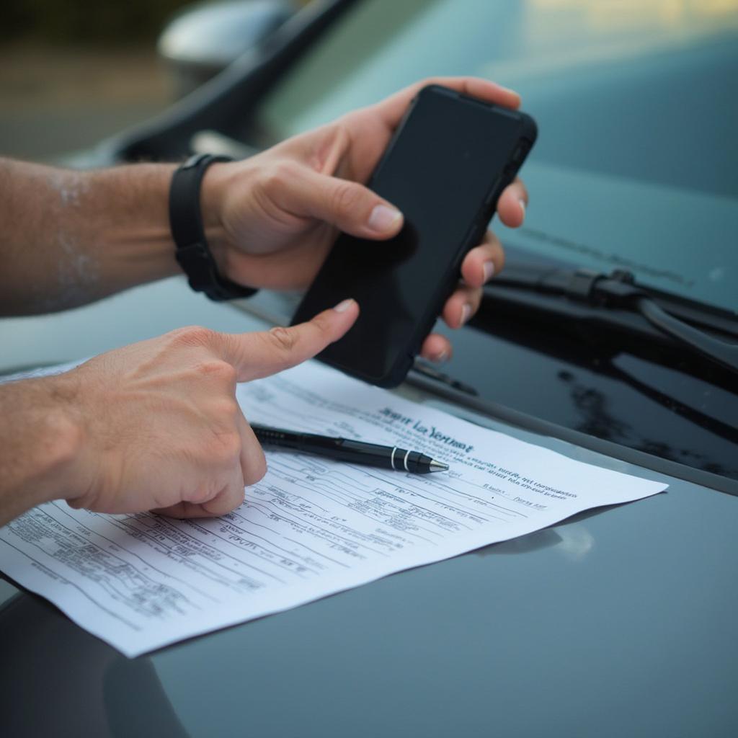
- estimated 3D distance, the black phone case located at x=460, y=251 to the black watch strap located at x=195, y=233: 17 centimeters
- deeper of the black watch strap located at x=195, y=233 and the black ballpoint pen located at x=349, y=451: The black watch strap
- lens-to-smartphone located at x=432, y=236 distance: 68 centimeters
